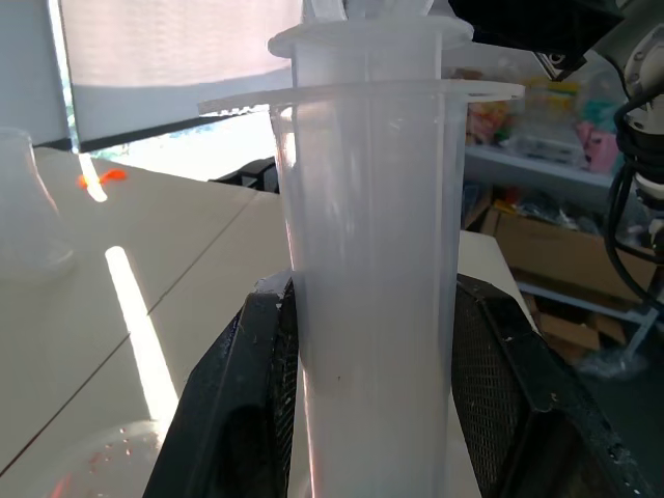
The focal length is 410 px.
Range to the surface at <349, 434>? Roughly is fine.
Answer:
0.09 m
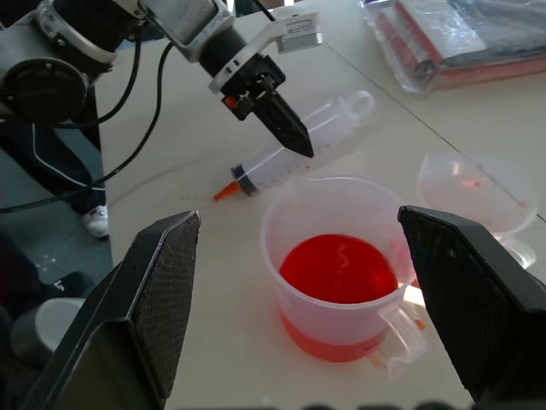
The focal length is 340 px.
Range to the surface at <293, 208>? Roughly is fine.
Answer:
0.24 m
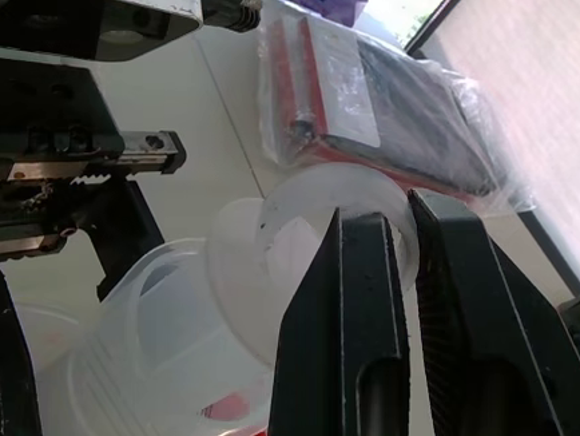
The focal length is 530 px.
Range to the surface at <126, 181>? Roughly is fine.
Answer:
0.17 m
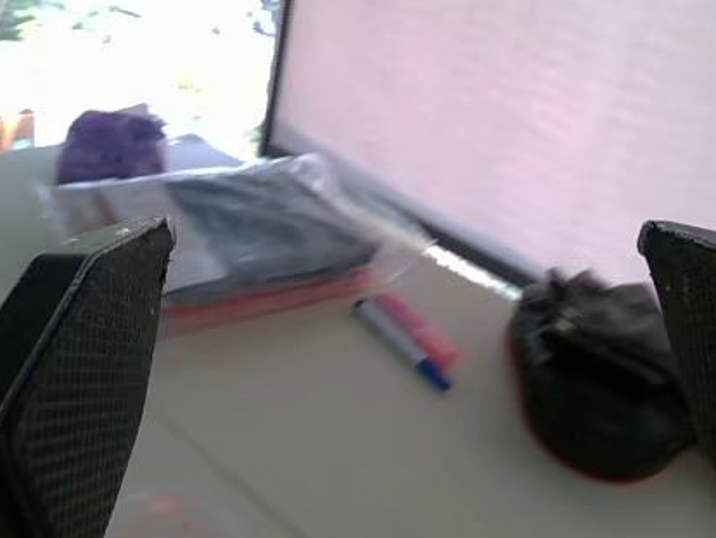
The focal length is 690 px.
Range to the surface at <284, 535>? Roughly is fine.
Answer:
0.43 m
